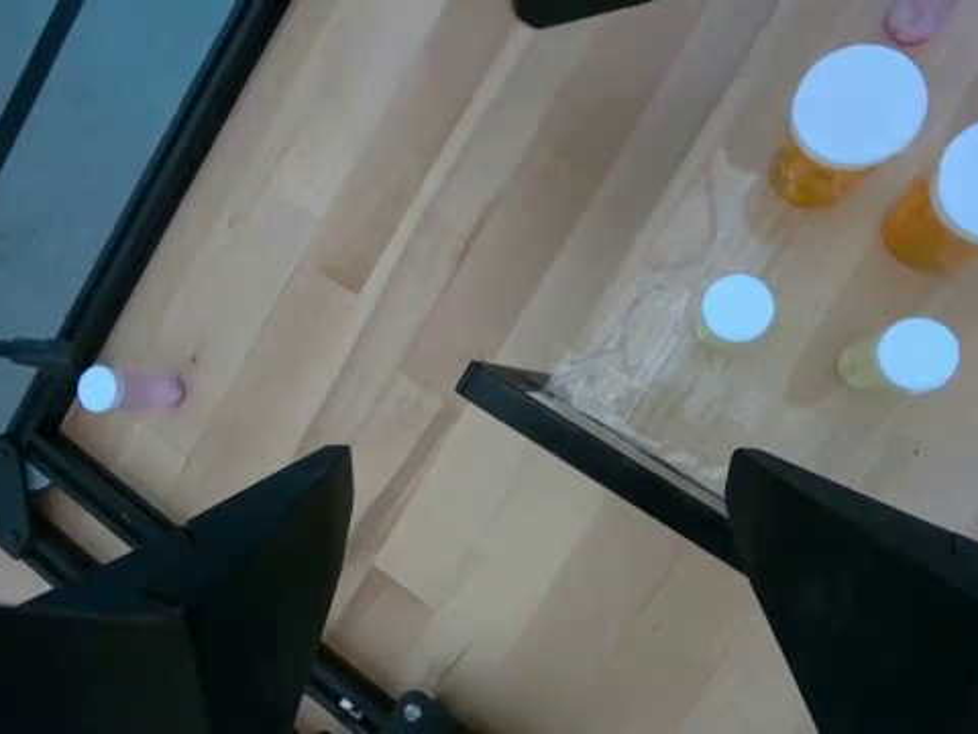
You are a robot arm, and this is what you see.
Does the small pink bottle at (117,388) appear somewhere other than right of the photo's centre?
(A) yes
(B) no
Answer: (A)
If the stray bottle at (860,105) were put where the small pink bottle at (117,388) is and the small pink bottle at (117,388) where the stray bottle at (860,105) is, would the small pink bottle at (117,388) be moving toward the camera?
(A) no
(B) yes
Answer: (B)
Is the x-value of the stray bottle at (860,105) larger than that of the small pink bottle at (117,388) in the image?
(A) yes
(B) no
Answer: (A)
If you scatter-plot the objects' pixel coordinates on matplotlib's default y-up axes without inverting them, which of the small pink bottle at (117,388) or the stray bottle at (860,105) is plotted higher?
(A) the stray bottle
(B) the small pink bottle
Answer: (B)
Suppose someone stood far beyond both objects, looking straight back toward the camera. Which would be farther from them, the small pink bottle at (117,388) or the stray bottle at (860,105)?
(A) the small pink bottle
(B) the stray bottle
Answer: (B)
